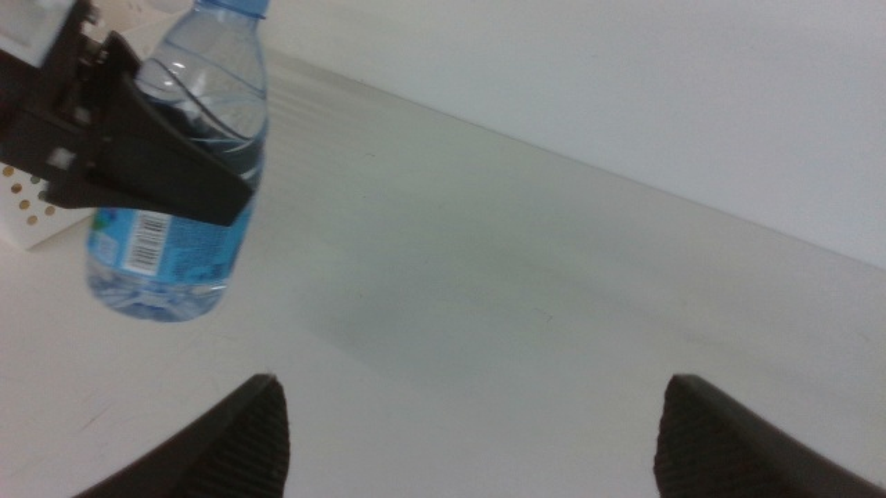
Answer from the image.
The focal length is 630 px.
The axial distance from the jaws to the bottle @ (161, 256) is 13.7 centimeters.
